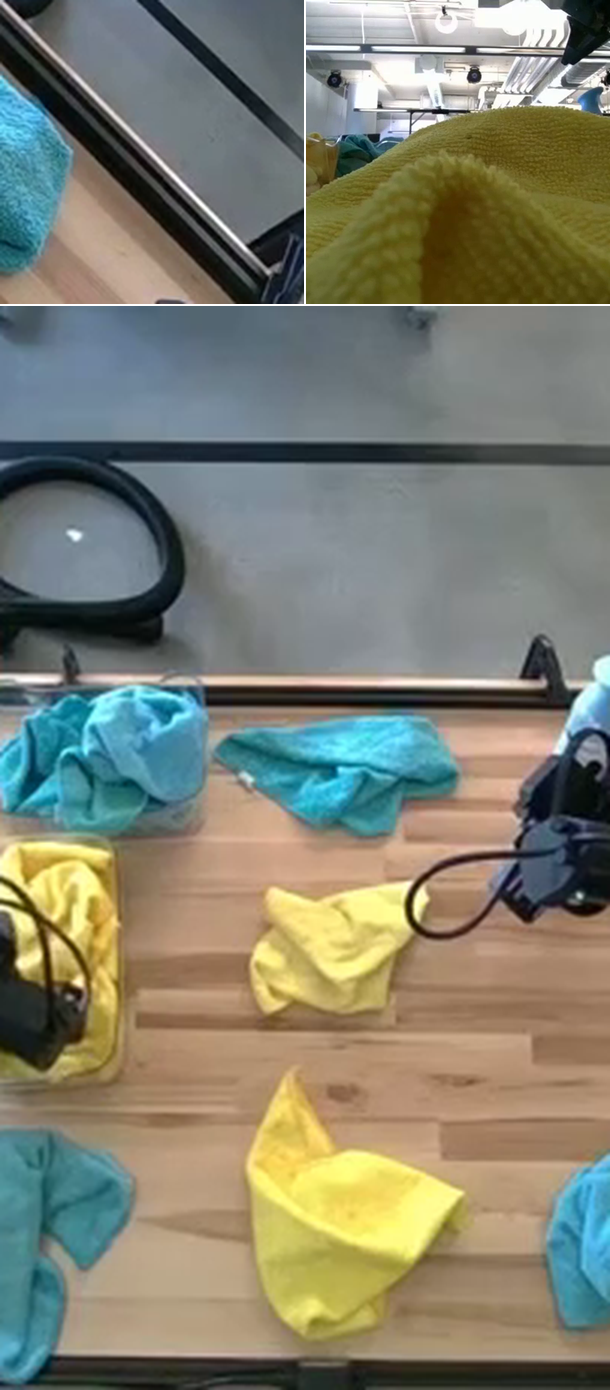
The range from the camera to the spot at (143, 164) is 1.5ft.
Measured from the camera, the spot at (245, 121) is 6.4ft away.
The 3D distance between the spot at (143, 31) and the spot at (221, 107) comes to 1.0ft.
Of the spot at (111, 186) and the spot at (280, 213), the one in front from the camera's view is the spot at (111, 186).
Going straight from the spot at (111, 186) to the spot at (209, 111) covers 4.8ft.
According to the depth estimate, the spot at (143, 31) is 6.4ft from the camera.
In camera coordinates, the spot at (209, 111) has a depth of 6.2ft.
